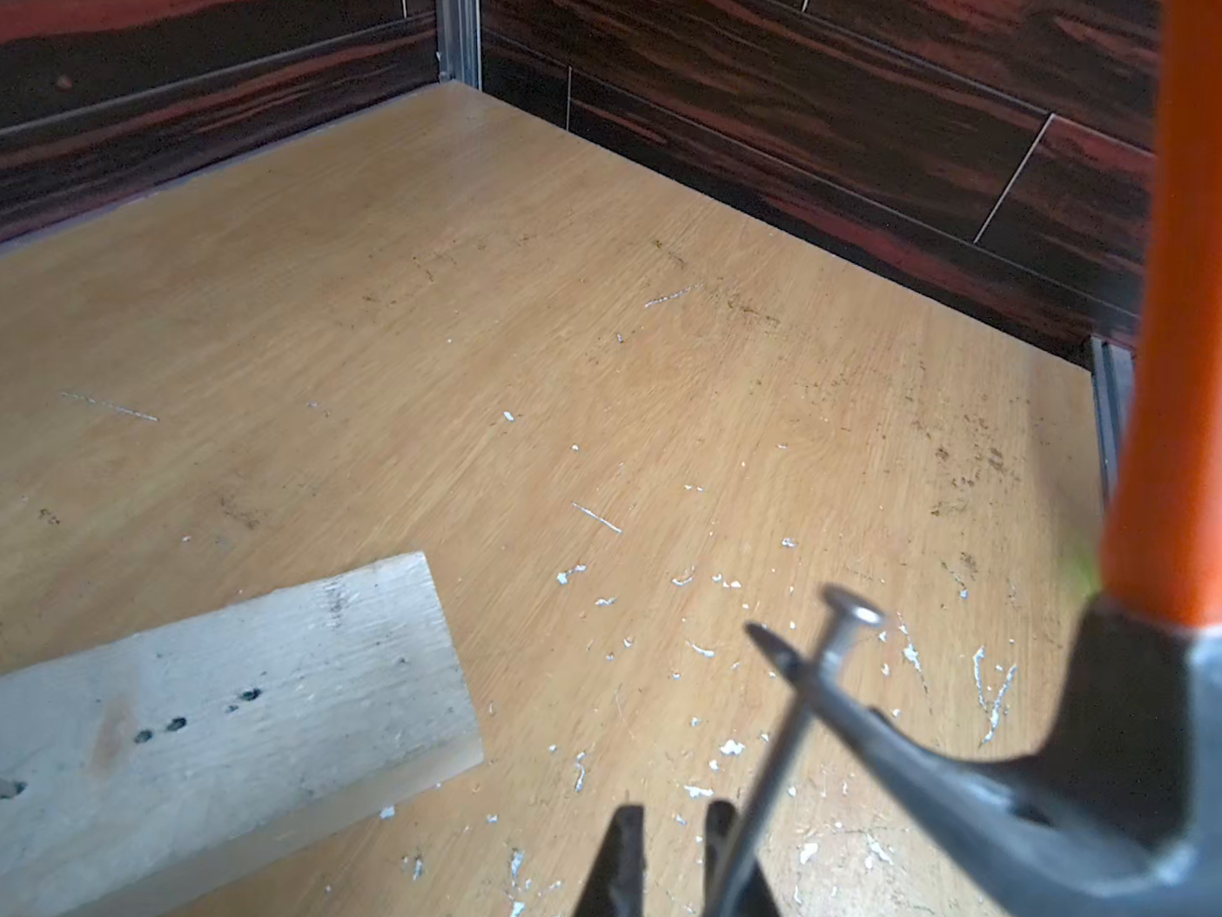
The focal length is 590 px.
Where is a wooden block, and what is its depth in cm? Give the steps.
Location: (204, 742)
Endpoints: (76, 654), (158, 915)
Size in the image = √((158 − 76)² + (915 − 654)²) = 274 px
True size ≈ 8.4 cm
Depth = focal length × true size / size in the image = 590 × 8.4 / 274 = 18.1 cm
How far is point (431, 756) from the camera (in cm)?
21.0
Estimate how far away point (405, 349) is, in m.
0.37
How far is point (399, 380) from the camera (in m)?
0.35
